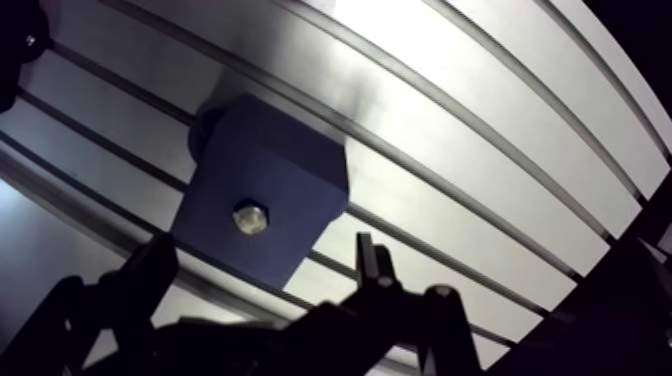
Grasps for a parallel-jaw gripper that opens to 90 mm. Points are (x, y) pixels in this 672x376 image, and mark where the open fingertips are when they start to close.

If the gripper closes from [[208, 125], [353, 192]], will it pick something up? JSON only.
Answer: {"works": true}

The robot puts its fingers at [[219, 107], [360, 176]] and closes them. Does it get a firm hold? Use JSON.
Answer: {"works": true}

